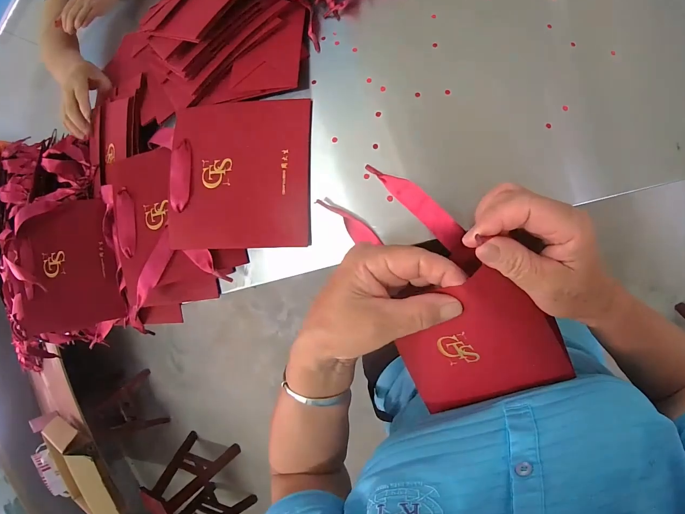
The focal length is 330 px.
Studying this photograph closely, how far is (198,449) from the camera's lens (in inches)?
57.55

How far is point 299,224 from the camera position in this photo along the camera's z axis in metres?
0.295

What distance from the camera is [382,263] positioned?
204mm

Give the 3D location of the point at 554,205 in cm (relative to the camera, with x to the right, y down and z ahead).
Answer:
(12.2, -3.1, 16.3)

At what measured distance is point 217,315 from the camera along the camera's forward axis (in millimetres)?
1301

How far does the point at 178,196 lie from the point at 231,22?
178mm

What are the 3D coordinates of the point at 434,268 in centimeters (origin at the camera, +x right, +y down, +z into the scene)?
(5.6, 0.7, 19.7)

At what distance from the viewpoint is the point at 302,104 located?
29.5 cm

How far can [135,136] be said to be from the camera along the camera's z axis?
1.123 feet

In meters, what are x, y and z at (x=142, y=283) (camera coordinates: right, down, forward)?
(-0.204, 0.026, 0.289)

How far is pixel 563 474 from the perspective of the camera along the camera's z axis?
144 mm

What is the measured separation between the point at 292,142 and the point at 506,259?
0.213 metres

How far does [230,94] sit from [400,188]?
7.45 inches

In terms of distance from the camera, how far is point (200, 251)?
0.302 meters

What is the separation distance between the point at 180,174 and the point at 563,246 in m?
0.314

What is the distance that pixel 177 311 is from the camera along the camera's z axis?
349mm

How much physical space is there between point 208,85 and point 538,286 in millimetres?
334
